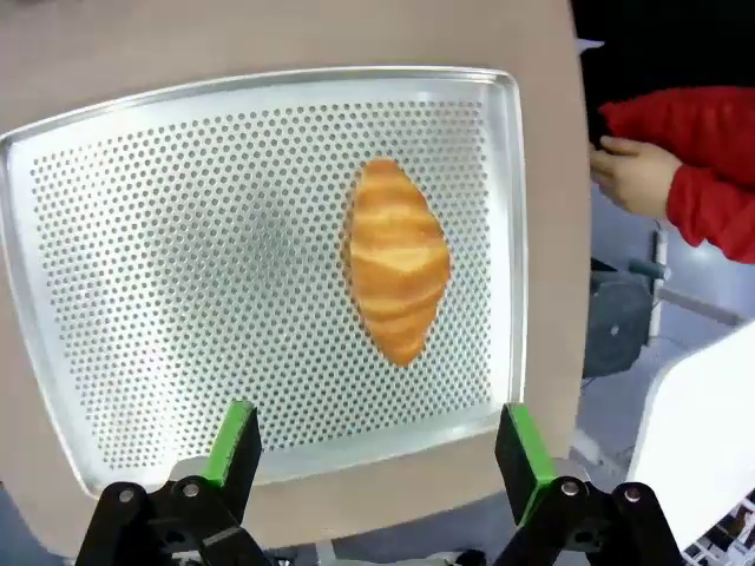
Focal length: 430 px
the golden croissant distance to camera ... 27 centimeters
the golden croissant grasp width ... 7 centimeters
the golden croissant major axis length ... 14 centimeters
straight-line distance the golden croissant at x=398, y=261 to the perforated metal tray at x=178, y=236 ... 15 centimeters
